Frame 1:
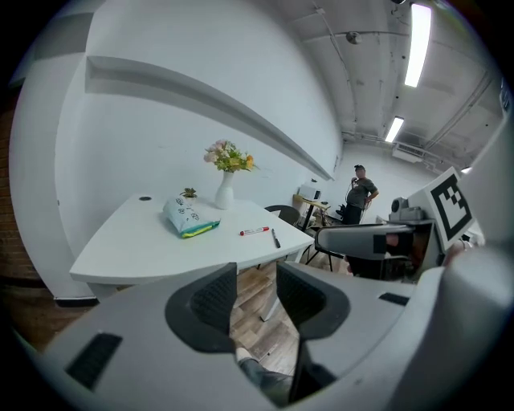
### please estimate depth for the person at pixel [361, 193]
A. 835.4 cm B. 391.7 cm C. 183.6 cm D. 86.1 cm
C

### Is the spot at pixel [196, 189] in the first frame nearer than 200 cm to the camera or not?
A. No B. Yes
B

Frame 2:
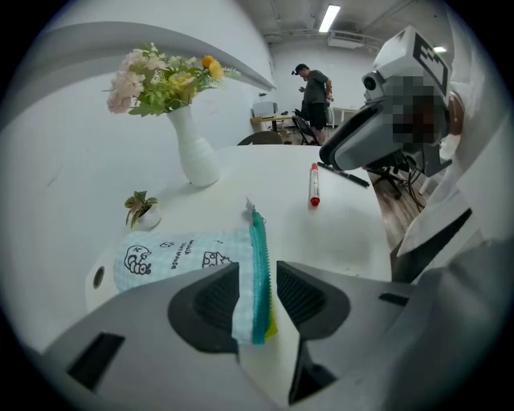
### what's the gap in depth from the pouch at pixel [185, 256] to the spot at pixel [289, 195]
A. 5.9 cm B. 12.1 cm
B

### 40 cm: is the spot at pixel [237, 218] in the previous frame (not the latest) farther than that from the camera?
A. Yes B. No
A

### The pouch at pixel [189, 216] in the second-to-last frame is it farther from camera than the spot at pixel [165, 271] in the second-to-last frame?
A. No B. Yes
B

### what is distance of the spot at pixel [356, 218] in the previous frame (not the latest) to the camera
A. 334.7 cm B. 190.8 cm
B

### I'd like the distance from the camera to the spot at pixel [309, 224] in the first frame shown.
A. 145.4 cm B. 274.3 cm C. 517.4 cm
B

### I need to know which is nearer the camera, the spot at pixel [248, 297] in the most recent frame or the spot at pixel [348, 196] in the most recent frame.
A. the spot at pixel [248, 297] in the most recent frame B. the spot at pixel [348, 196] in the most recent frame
A

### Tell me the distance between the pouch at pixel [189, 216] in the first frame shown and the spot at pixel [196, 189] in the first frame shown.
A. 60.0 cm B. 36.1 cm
A

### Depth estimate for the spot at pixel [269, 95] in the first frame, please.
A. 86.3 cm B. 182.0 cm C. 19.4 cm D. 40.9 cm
A

